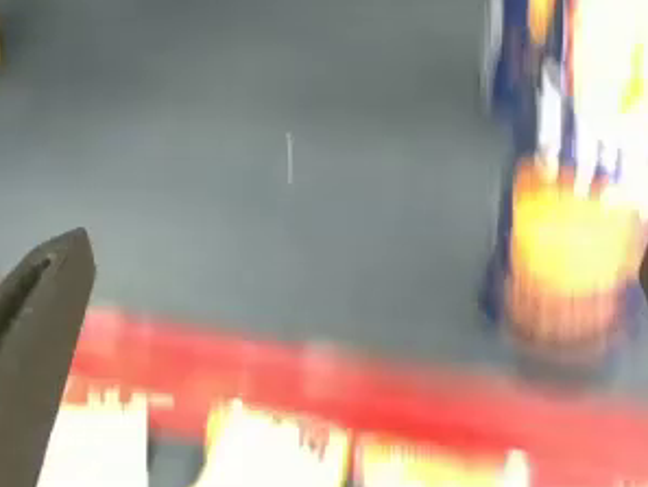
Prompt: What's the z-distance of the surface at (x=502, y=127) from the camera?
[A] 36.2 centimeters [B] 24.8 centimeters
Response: [A] 36.2 centimeters

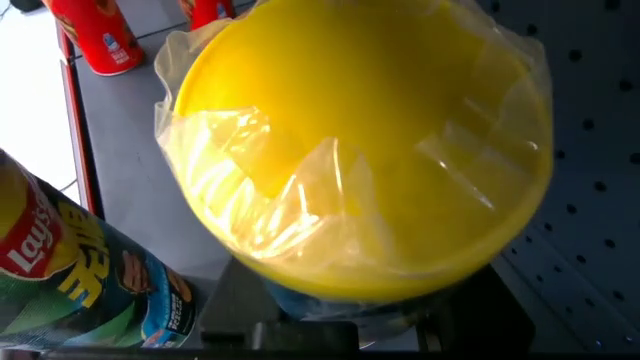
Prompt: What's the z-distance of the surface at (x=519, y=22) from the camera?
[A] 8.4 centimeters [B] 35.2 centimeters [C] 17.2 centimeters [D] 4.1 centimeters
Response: [C] 17.2 centimeters

